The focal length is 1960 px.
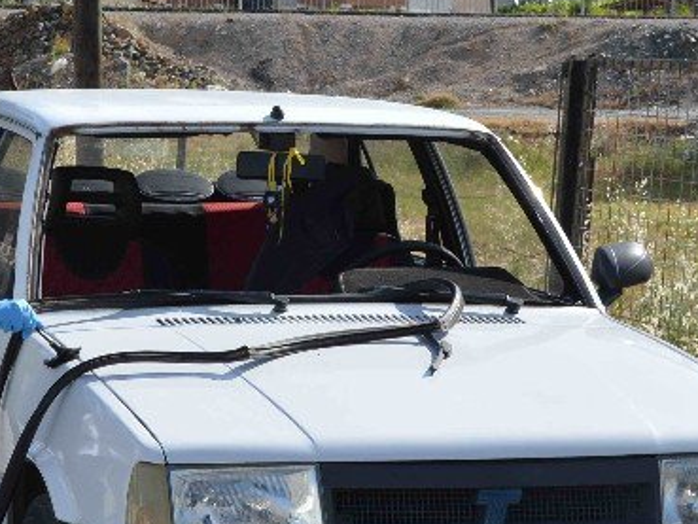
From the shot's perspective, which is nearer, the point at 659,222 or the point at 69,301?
the point at 69,301

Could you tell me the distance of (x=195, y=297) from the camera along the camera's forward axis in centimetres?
553

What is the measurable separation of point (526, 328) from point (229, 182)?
129 centimetres

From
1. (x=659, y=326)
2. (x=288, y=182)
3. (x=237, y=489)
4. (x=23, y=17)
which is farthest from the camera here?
(x=23, y=17)

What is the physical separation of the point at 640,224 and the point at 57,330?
4.56m

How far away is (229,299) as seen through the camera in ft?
18.2

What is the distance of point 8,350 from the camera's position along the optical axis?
17.0 feet

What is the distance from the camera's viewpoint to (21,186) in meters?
5.76

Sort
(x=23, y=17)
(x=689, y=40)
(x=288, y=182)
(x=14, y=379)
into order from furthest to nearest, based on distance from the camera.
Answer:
(x=689, y=40)
(x=23, y=17)
(x=288, y=182)
(x=14, y=379)

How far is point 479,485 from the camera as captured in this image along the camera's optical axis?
4398 mm

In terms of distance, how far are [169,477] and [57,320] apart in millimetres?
1175

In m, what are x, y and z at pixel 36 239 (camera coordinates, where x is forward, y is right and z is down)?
(5.54, -0.89, -0.06)

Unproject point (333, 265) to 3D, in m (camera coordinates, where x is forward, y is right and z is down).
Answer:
(6.01, -0.05, 0.01)

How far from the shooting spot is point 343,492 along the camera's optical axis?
14.3 ft

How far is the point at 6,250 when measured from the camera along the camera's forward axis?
5666mm

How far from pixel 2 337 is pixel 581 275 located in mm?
1745

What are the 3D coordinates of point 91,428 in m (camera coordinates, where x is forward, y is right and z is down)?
(4.52, -0.60, 0.39)

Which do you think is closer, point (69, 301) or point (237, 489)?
point (237, 489)

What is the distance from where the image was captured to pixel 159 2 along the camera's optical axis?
65.5 meters

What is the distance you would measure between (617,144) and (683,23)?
43615 millimetres

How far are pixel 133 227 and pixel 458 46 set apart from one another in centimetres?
4523

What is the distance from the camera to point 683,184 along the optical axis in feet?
29.0
